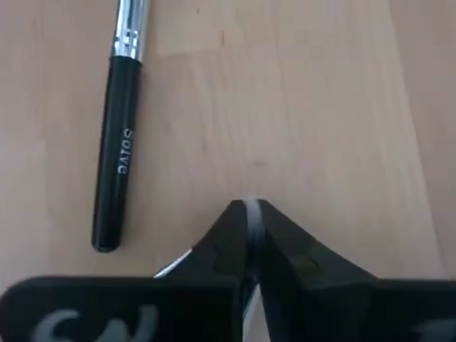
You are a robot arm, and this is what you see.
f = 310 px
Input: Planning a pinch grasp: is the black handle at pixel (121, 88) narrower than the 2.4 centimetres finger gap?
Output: yes
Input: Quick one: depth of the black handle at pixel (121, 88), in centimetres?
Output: 10.7
